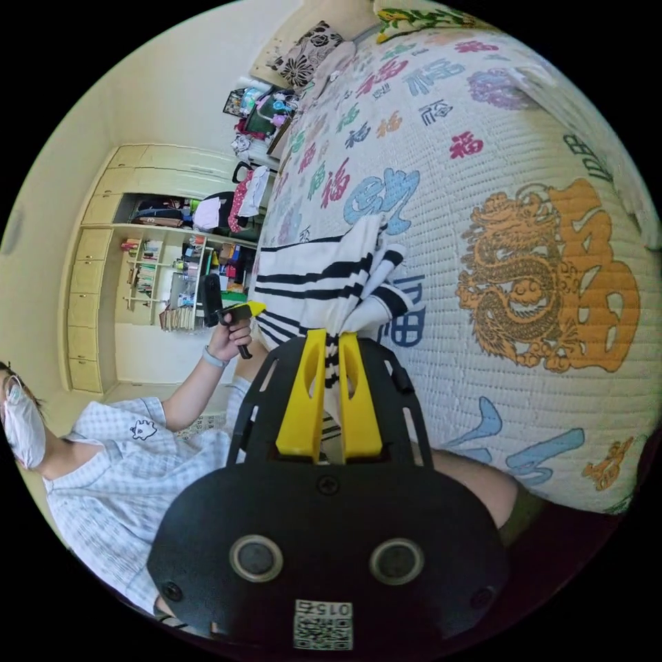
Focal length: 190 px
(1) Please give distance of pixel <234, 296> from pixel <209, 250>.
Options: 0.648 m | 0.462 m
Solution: 0.648 m
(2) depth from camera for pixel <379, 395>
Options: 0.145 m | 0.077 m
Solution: 0.077 m
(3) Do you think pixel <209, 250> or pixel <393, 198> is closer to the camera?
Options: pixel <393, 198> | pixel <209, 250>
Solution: pixel <393, 198>
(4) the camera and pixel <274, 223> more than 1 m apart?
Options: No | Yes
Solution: No
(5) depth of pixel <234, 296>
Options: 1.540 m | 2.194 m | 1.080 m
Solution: 2.194 m
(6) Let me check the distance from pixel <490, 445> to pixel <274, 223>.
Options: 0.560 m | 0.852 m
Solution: 0.852 m
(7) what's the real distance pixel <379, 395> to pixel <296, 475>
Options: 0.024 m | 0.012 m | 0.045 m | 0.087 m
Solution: 0.045 m
